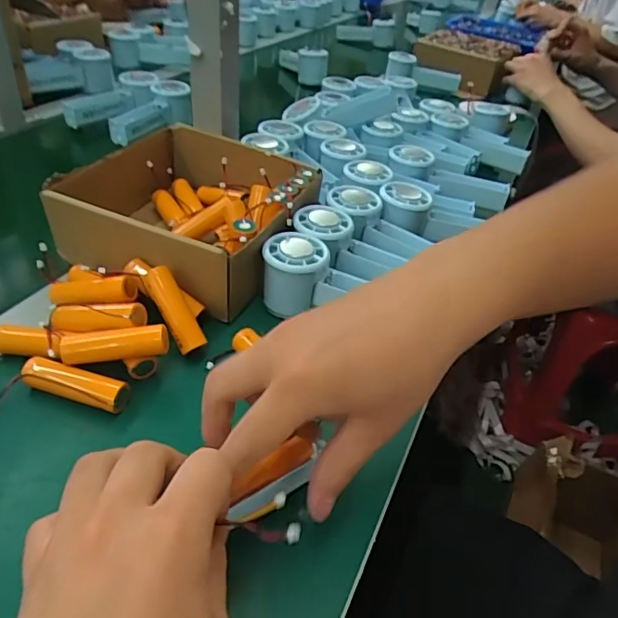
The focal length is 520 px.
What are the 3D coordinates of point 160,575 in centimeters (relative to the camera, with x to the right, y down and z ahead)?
(-5.4, 9.7, 18.8)

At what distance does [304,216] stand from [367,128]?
0.901 ft

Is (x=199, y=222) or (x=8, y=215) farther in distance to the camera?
(x=8, y=215)

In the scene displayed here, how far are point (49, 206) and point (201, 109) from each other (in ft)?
0.695

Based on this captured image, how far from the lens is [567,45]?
1.104 metres

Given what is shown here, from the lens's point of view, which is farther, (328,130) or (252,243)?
(328,130)

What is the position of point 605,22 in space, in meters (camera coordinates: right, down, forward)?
(0.628, -0.607, 1.097)

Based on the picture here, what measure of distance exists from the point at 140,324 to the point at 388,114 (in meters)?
0.494

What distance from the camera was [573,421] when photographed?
4.577 feet

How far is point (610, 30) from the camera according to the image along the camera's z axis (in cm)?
111.4

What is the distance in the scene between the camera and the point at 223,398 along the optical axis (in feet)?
0.928

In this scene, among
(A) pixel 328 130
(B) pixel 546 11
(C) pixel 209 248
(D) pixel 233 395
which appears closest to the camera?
(D) pixel 233 395

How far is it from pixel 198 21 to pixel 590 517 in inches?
47.74

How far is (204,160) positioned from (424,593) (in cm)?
49.4

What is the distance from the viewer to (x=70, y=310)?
1.281ft

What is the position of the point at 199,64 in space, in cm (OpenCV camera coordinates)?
(-11.3, -25.1, 53.2)

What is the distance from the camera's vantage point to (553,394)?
4.598 feet

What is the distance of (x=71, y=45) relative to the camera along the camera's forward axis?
84.8cm

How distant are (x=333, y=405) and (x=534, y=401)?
1312mm

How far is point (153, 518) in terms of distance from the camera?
201 mm

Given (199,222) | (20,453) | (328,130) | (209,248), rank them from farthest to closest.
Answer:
(328,130) > (199,222) > (209,248) > (20,453)

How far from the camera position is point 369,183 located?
56.1 centimetres

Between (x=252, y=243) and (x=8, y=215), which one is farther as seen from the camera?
(x=8, y=215)
